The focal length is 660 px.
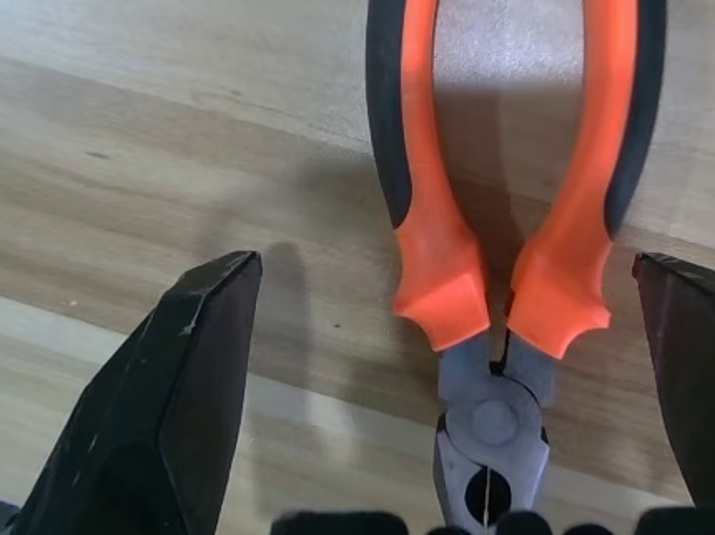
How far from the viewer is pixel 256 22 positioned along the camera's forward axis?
0.139m

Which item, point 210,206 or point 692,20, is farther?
point 210,206

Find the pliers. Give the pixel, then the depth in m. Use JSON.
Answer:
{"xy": [577, 226], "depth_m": 0.124}

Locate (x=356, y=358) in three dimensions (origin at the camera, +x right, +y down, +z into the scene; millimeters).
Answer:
(0, 20, 146)

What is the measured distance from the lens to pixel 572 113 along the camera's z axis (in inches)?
5.27

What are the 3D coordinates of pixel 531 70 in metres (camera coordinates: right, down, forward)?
(0.036, -0.041, 0.133)

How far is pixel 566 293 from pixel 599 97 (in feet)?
0.127

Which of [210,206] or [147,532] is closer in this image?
[147,532]

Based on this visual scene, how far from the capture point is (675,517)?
0.062 metres

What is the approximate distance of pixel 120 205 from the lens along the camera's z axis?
0.498ft

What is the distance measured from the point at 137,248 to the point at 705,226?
0.123 metres

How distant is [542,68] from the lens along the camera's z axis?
133 millimetres

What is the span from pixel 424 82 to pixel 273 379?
0.240 ft

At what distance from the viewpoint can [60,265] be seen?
0.157 m

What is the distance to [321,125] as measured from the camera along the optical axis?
0.459 feet

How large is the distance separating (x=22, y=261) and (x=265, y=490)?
0.257 ft

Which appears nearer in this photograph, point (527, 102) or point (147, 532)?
point (147, 532)

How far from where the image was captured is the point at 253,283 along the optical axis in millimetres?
126
